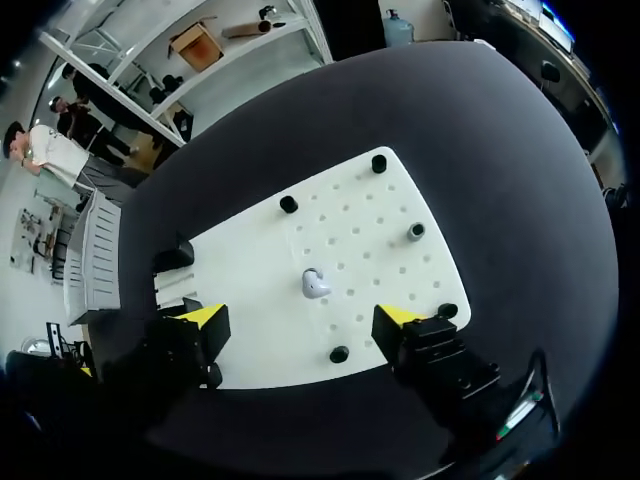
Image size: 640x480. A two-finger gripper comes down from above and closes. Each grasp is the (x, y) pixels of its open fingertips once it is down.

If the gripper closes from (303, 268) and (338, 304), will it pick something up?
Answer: Yes

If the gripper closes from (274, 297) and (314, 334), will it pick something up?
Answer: No

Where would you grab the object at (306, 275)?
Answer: [[303, 303], [337, 269]]

